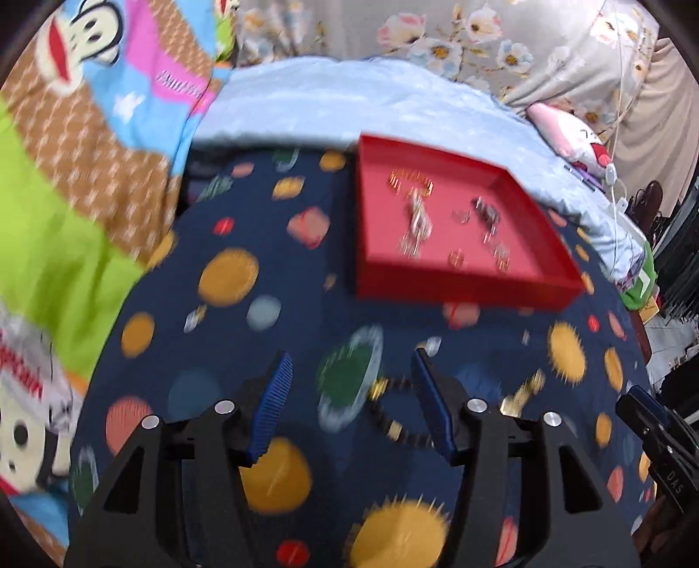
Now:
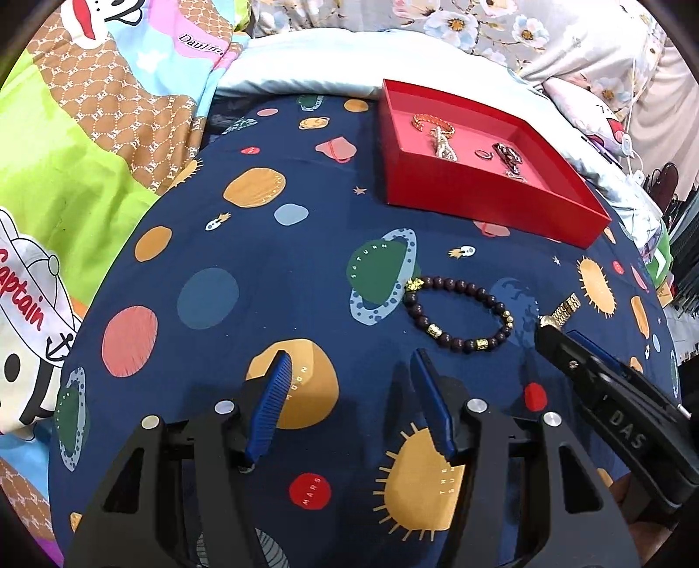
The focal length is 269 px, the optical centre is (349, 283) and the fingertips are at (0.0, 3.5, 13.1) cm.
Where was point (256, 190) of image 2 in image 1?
[230, 282]
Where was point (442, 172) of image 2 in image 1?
[410, 273]
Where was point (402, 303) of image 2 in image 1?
[366, 405]
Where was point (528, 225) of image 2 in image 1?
[500, 300]
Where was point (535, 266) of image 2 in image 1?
[502, 347]
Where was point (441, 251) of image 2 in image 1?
[406, 347]
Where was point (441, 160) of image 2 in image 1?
[410, 261]
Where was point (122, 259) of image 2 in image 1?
[111, 347]
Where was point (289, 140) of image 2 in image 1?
[263, 211]
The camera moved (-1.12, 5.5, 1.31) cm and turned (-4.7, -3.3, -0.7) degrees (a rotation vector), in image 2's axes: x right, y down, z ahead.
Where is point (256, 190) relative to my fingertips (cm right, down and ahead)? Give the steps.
In image 1: (230, 282)
Lens distortion: too large to triangulate
Depth by eye ≈ 20.1 cm
Right of the camera ≈ -7.6 cm
Down from the camera ≈ -7.6 cm
Offset = (right, down, depth) - fingertips = (-7.6, -7.6, 20.1) - (0.0, 3.5, 13.1) = (-7.6, -11.1, 7.0) cm
If I closed now, would that point be between the fingertips? no
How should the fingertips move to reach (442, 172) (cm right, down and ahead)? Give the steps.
In image 1: (410, 273)
Lens distortion: too large to triangulate
Depth by eye ≈ 16.9 cm
Right of the camera ≈ 6.5 cm
Down from the camera ≈ -7.8 cm
Offset = (right, down, depth) - fingertips = (6.5, -7.8, 16.9) - (0.0, 3.5, 13.1) = (6.5, -11.3, 3.8) cm
If I closed now, would that point be between the fingertips? no
